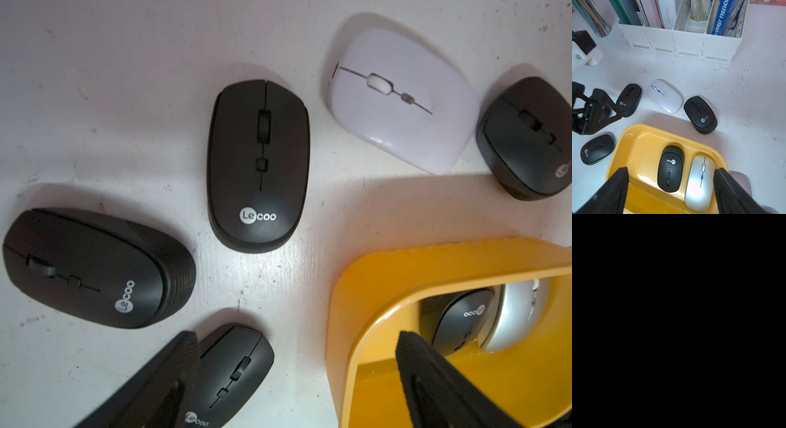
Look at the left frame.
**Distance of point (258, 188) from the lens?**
Its depth is about 5.3 inches.

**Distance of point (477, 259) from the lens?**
Its depth is about 6.6 inches.

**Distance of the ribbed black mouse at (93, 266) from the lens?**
Its depth is about 5.2 inches.

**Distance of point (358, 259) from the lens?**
Its depth is about 7.6 inches.

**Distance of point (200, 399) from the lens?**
Its depth is about 6.9 inches.

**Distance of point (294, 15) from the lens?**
Its depth is about 5.3 inches.

